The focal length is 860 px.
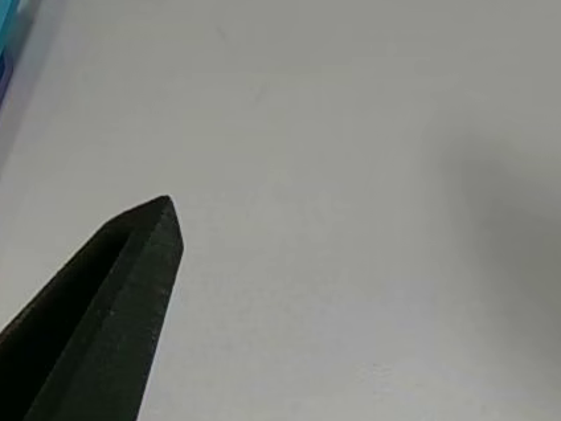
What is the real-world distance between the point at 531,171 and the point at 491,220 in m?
0.017

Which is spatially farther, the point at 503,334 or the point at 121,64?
the point at 121,64

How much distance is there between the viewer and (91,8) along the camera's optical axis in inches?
11.29

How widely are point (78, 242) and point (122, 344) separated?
6.92 inches

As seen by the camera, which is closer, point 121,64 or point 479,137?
point 479,137

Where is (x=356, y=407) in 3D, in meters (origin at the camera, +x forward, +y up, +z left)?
(0.241, -0.055, -0.022)

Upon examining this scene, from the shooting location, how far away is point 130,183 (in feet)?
0.902

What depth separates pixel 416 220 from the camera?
241 millimetres

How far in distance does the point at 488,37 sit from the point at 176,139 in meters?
0.098

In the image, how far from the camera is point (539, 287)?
22.6cm

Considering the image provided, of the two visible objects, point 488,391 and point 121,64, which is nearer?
point 488,391

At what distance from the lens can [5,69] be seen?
0.967ft

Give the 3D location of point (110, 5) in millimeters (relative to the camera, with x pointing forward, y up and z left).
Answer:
(284, 63, 50)

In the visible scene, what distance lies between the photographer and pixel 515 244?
0.755 ft

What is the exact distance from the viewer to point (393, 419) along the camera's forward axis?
0.776 feet

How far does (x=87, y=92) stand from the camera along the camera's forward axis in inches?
11.17

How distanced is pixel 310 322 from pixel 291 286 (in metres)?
0.012

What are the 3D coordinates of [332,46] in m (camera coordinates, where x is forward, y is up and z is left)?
(0.257, 0.048, -0.016)

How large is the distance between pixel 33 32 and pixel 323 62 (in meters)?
0.097

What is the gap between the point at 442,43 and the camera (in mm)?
245

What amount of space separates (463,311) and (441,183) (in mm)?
37
